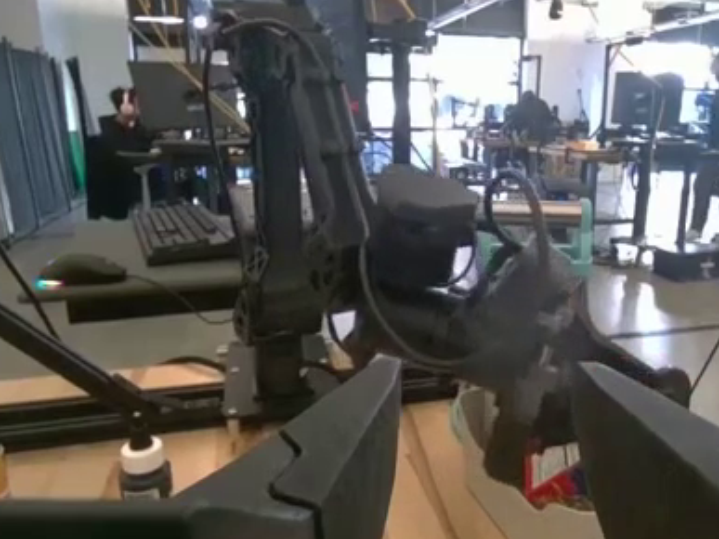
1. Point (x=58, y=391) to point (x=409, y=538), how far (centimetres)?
46.3 centimetres
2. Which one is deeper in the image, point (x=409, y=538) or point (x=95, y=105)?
point (x=95, y=105)
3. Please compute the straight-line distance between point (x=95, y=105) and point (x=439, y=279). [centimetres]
603.4 centimetres
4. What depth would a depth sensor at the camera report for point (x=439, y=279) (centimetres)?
39.7 centimetres
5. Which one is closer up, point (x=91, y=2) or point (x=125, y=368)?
point (x=125, y=368)
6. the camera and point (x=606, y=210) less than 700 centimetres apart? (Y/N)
Y
